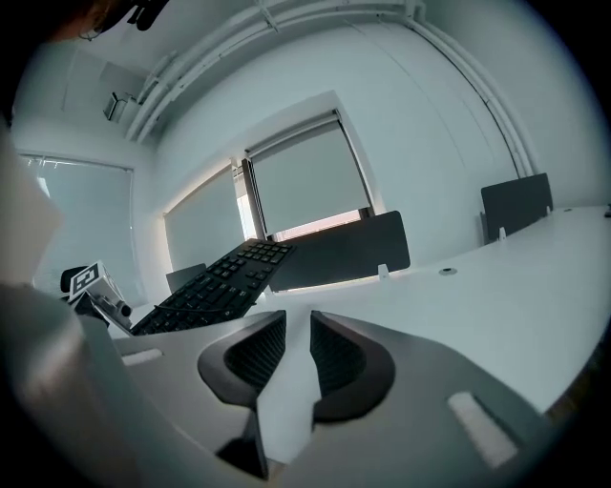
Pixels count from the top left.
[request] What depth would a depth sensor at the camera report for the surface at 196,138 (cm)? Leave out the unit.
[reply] 89.0
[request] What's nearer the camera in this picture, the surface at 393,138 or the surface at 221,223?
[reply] surface at 393,138
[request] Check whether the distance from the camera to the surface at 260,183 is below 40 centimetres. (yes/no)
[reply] No.
